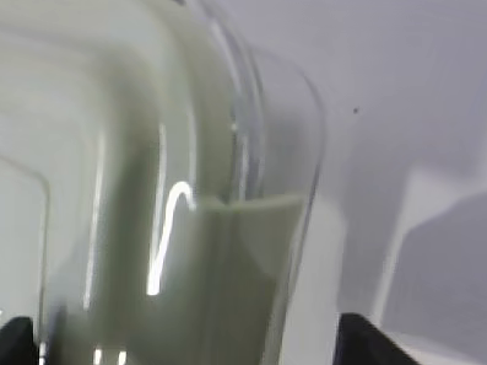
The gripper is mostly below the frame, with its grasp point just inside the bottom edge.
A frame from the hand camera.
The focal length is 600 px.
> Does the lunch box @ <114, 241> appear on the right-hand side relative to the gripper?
no
